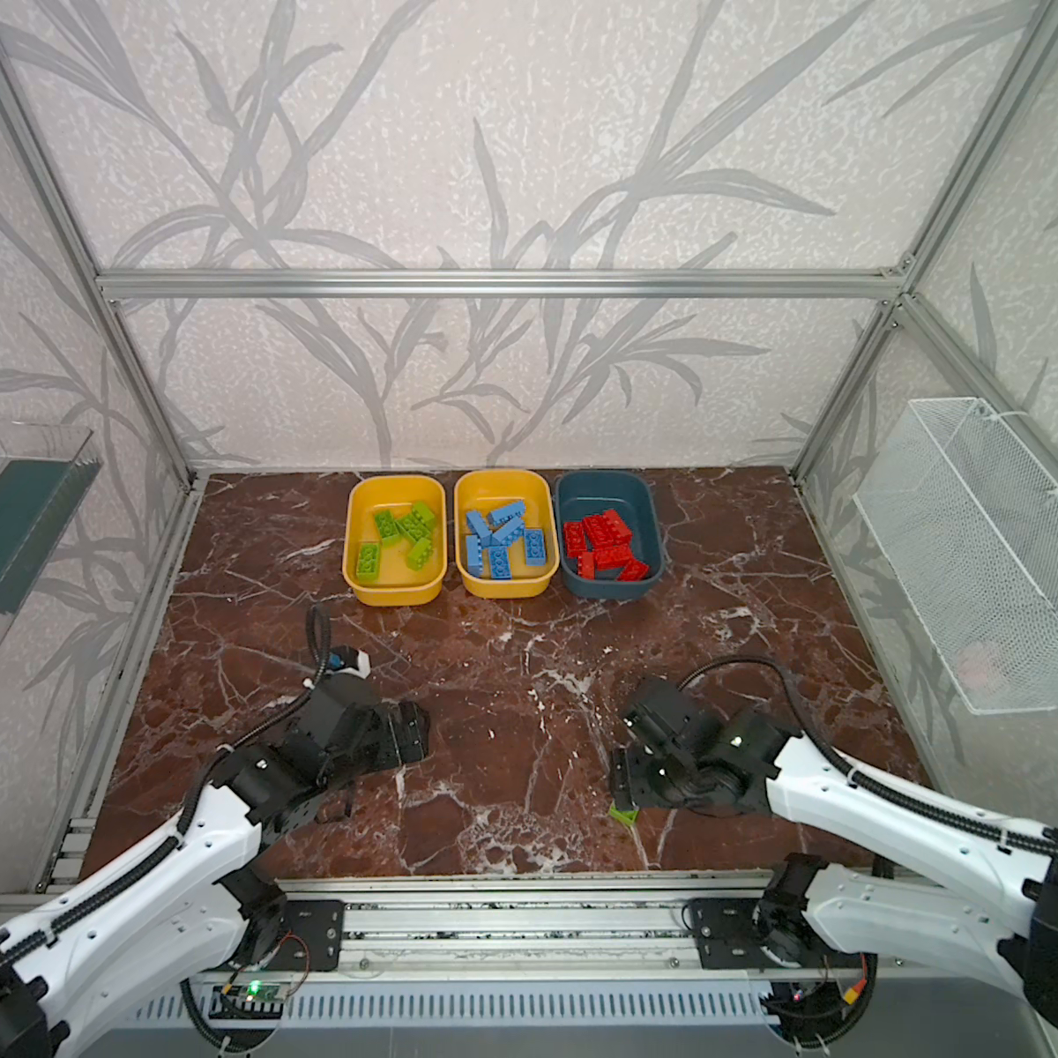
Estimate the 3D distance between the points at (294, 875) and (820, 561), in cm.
94.7
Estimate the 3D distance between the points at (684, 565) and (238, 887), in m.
0.80
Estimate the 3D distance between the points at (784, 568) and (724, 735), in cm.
59.5
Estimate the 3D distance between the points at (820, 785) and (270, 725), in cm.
49.1
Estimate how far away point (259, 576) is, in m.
1.08
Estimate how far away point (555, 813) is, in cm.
84.2
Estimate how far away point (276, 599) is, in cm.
105.8
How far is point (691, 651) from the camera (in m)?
1.00
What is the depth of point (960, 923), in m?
0.51
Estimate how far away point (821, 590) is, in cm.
106.9
